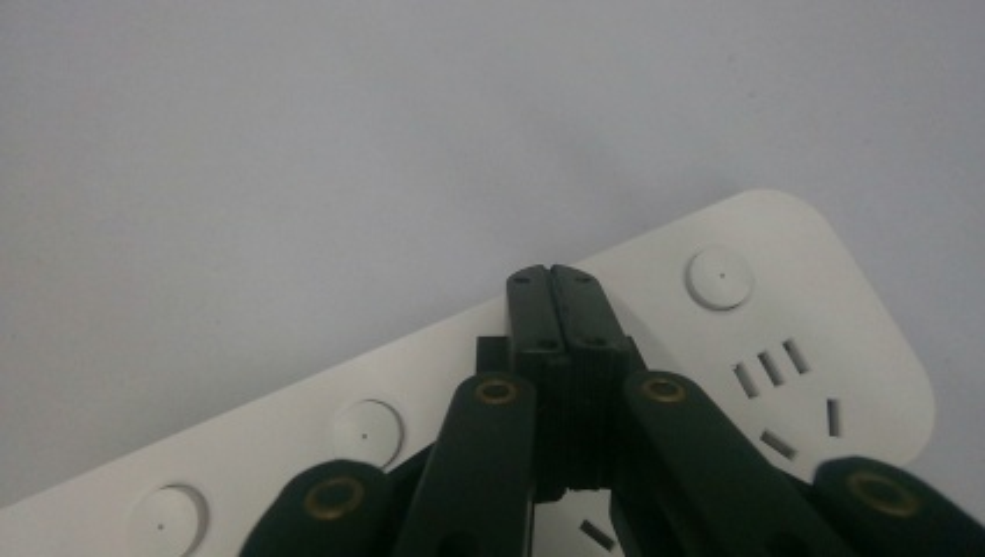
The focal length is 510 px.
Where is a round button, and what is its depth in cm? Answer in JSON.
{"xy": [719, 272], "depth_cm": 11.2}
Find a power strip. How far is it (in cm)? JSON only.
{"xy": [751, 312], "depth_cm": 11.0}
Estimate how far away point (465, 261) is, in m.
0.15
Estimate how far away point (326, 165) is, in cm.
15.5
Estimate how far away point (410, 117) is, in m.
0.16
